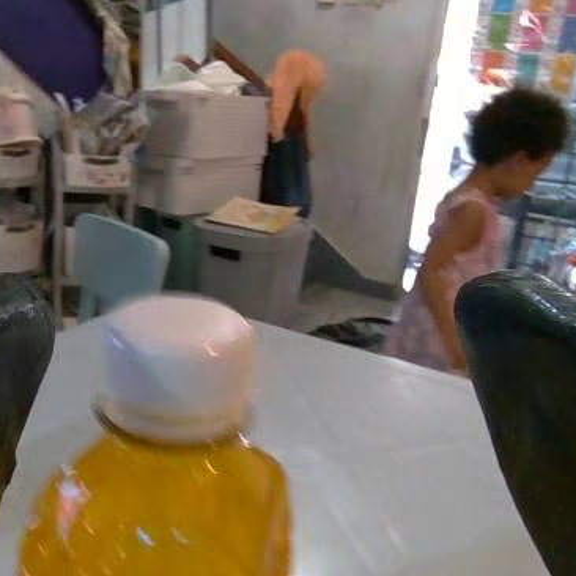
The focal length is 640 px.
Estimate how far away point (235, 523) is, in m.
0.114
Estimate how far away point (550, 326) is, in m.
0.076
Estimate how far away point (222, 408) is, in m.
0.112
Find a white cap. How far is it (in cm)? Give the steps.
Position in the image: (178, 365)
Edges: (174, 295), (174, 443)
Apparent size = 443 - 295 = 148 px
True size ~ 2.6 cm
Distance = focal length * true size / apparent size = 640 * 2.6 / 148 = 11.2 cm
